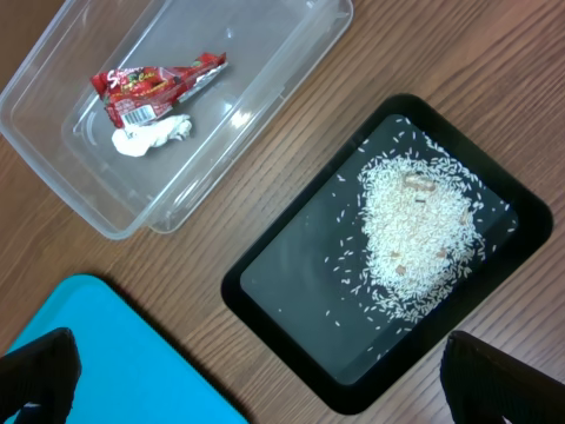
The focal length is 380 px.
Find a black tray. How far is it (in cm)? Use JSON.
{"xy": [278, 305], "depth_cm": 41.8}
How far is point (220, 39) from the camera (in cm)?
42.0
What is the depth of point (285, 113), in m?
0.413
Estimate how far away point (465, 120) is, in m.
0.377
